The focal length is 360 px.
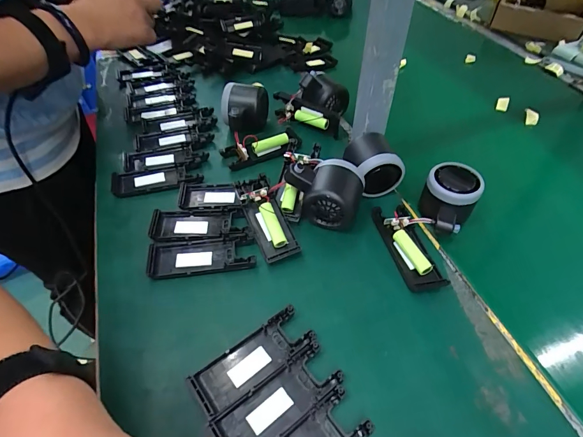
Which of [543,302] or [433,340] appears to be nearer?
[433,340]

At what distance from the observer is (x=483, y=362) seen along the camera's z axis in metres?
0.299

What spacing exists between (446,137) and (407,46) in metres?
0.205

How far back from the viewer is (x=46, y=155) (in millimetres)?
529

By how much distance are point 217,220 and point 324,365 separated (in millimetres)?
191

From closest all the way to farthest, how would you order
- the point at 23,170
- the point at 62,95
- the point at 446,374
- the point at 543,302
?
the point at 446,374, the point at 23,170, the point at 62,95, the point at 543,302

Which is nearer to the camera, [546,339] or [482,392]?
[482,392]

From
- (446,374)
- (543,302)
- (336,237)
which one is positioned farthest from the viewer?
(543,302)

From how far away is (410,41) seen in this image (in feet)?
2.257

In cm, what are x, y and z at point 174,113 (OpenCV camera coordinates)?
(-17.8, -16.0, 54.3)

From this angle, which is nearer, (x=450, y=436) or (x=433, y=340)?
(x=450, y=436)

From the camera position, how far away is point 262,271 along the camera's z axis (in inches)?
13.97

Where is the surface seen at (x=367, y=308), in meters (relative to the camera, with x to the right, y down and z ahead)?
(0.070, 0.083, 0.332)

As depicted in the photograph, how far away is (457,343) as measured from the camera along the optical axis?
309mm

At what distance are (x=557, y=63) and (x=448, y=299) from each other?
0.595 m

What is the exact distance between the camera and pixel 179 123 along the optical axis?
51.7 centimetres

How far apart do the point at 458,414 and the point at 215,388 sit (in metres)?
0.188

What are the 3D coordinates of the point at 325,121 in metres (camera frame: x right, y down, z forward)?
(0.047, -0.134, 0.493)

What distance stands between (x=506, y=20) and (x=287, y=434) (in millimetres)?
893

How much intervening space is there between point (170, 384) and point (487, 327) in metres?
0.280

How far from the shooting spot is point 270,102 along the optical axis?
0.515 m

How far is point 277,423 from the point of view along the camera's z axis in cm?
26.7

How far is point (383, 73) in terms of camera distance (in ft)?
1.259
